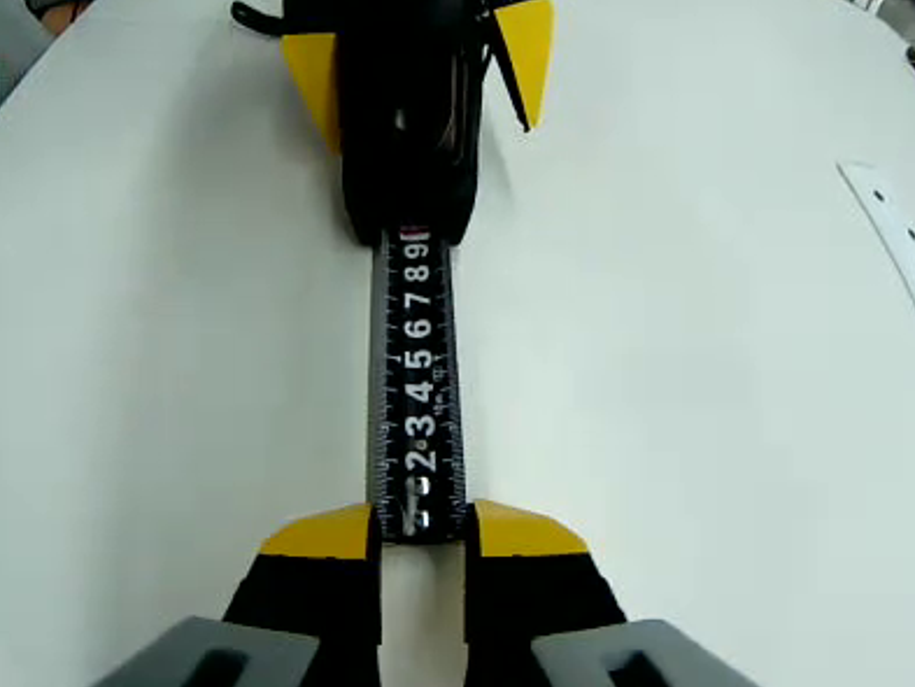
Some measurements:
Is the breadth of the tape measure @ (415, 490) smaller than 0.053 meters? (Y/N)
Y
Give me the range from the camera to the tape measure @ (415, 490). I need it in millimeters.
I'd say 117 millimeters.
